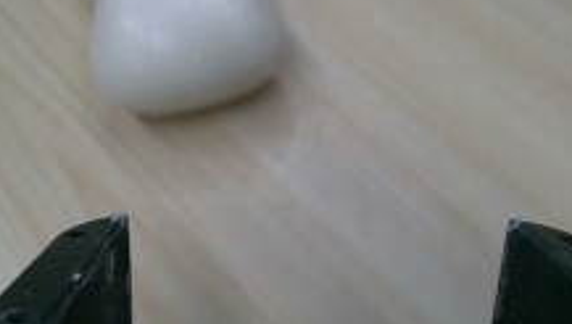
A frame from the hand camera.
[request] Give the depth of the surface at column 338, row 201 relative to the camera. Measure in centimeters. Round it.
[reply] 15 centimeters
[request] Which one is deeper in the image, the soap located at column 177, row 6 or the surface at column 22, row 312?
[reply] the soap located at column 177, row 6
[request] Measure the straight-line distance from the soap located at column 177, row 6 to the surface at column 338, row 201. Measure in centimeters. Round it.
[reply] 6 centimeters
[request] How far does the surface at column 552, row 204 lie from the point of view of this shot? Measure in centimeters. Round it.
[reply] 15 centimeters
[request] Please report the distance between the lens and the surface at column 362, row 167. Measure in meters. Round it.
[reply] 0.15 meters
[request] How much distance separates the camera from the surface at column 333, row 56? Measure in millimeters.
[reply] 171 millimeters
